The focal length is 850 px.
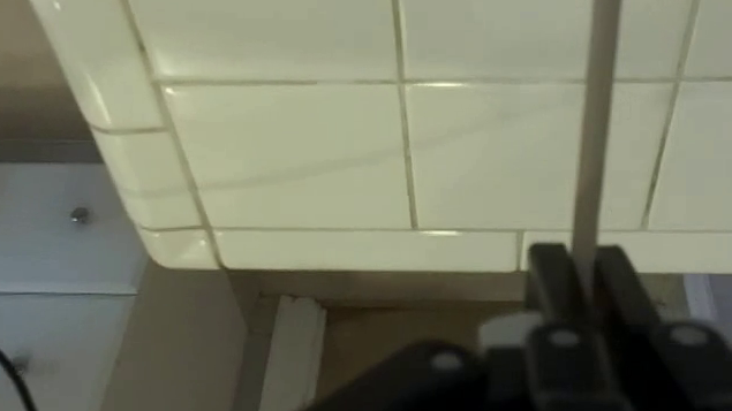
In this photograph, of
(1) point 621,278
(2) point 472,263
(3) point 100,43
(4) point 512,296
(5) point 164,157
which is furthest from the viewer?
(4) point 512,296

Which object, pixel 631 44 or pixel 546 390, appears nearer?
pixel 546 390

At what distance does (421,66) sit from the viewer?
34.2 cm

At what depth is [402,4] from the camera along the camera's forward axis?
320 millimetres

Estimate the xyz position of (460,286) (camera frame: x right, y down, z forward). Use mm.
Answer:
(238, 202, 2102)

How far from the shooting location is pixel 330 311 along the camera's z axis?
2.236 metres

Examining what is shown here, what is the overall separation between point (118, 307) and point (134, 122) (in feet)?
3.667

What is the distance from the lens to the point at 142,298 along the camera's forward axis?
1481 millimetres

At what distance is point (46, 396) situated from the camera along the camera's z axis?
133.5cm

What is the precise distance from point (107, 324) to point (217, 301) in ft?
1.530

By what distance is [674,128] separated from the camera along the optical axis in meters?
0.354

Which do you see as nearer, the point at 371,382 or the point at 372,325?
the point at 371,382

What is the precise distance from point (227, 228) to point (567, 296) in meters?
0.310

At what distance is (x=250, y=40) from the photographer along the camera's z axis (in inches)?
13.43

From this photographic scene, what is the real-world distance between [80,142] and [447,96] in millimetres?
1556

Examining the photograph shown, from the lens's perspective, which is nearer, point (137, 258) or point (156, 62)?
point (156, 62)

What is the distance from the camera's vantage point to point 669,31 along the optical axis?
0.316 m

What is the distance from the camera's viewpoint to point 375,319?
2.202 m

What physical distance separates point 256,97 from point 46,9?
8.7 centimetres

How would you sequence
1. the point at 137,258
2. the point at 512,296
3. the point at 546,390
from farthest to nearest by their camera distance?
the point at 512,296 > the point at 137,258 > the point at 546,390

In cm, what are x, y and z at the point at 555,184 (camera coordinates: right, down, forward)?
(8.8, -1.0, 38.7)

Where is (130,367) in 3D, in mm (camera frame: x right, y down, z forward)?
(-386, 269, 1433)

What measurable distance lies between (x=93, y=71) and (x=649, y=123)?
9.24 inches
